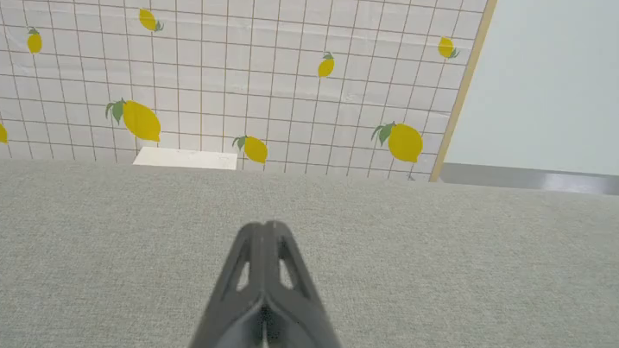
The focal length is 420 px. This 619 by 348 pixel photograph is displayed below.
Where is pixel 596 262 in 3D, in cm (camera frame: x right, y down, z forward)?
(23.4, 7.3, 37.1)

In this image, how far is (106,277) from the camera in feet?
0.873

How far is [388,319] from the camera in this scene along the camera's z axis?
0.901 feet

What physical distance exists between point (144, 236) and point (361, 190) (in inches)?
8.55

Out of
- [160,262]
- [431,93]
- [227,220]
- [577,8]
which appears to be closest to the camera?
[160,262]

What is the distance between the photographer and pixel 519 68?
3.703ft

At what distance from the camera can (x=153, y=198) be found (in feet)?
1.201

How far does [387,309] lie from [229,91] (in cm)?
70.0

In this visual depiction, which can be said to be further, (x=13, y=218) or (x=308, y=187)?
(x=308, y=187)

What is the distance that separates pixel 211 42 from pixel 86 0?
249 millimetres

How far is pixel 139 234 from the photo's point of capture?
0.314 meters

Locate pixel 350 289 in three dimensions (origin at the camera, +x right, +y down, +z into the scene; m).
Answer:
(0.027, 0.080, 0.294)

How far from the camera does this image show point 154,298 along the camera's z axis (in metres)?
0.258

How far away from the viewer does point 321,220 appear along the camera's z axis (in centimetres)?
36.7

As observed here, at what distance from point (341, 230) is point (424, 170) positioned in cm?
70.0

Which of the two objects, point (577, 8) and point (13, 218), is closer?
point (13, 218)

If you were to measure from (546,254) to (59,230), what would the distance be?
0.397 m

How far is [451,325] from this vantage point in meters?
0.279

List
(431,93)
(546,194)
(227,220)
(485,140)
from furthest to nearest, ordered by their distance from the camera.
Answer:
(485,140)
(431,93)
(546,194)
(227,220)

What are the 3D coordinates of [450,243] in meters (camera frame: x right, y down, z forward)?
(0.115, 0.058, 0.365)

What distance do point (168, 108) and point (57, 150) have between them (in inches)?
11.21

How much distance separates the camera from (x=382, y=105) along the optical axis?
942 millimetres

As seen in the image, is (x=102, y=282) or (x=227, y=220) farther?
(x=227, y=220)
